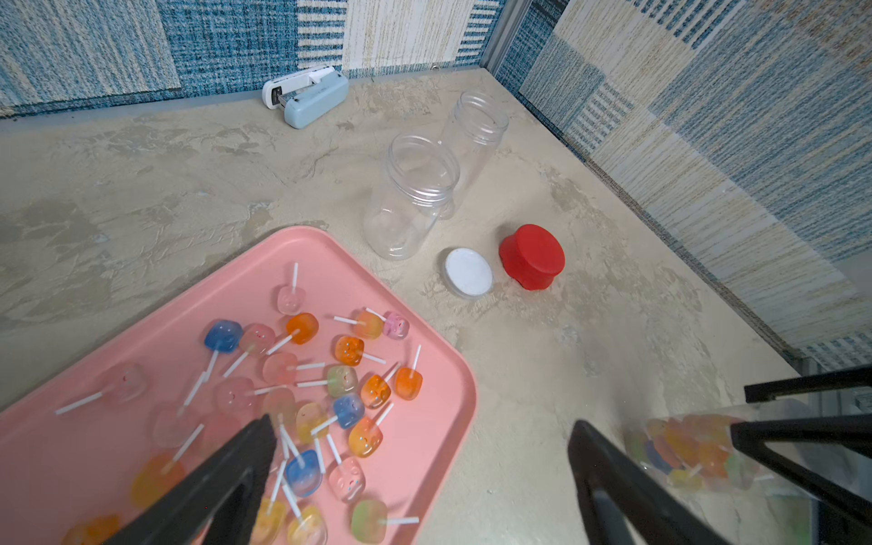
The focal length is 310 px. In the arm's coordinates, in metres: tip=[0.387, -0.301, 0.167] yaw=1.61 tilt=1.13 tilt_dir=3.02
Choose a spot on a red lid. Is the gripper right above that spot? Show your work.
Red lid: pixel (532, 255)
Where the gripper would land: (355, 472)
Error right in the image ~ 0.165 m
Error up in the image ~ 0.189 m
Image right, in the arm's axes = (cos(yaw), sin(yaw)) = (cos(1.61), sin(1.61)) = (-0.039, 0.999)
Image up, in the arm's axes = (-sin(yaw), cos(yaw)) = (-0.999, -0.039)
Move = error right * image right + error up * image up = 0.165 * (-0.039, 0.999) + 0.189 * (-0.999, -0.039) = (-0.195, 0.157) m
Goal = tip + move = (0.387, -0.301) + (-0.195, 0.157) = (0.192, -0.144) m
Length of the move = sqrt((-0.195)**2 + 0.157**2) = 0.250 m
Lined up (within 0.02 m)? 0.250 >= 0.02, so no
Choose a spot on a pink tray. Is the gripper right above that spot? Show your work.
Pink tray: pixel (438, 425)
Where the gripper would land: (355, 472)
Error right in the image ~ 0.061 m
Error up in the image ~ 0.031 m
Image right, in the arm's axes = (cos(yaw), sin(yaw)) = (cos(1.61), sin(1.61)) = (-0.039, 0.999)
Image up, in the arm's axes = (-sin(yaw), cos(yaw)) = (-0.999, -0.039)
Move = error right * image right + error up * image up = 0.061 * (-0.039, 0.999) + 0.031 * (-0.999, -0.039) = (-0.033, 0.060) m
Goal = tip + move = (0.387, -0.301) + (-0.033, 0.060) = (0.354, -0.241) m
Length of the move = sqrt((-0.033)**2 + 0.060**2) = 0.068 m
Lined up (within 0.02 m)? 0.068 >= 0.02, so no
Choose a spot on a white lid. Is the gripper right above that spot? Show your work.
White lid: pixel (468, 273)
Where the gripper would land: (355, 472)
Error right in the image ~ 0.095 m
Error up in the image ~ 0.164 m
Image right, in the arm's axes = (cos(yaw), sin(yaw)) = (cos(1.61), sin(1.61)) = (-0.039, 0.999)
Image up, in the arm's axes = (-sin(yaw), cos(yaw)) = (-0.999, -0.039)
Move = error right * image right + error up * image up = 0.095 * (-0.039, 0.999) + 0.164 * (-0.999, -0.039) = (-0.168, 0.089) m
Goal = tip + move = (0.387, -0.301) + (-0.168, 0.089) = (0.219, -0.212) m
Length of the move = sqrt((-0.168)**2 + 0.089**2) = 0.190 m
Lined up (within 0.02 m)? 0.190 >= 0.02, so no
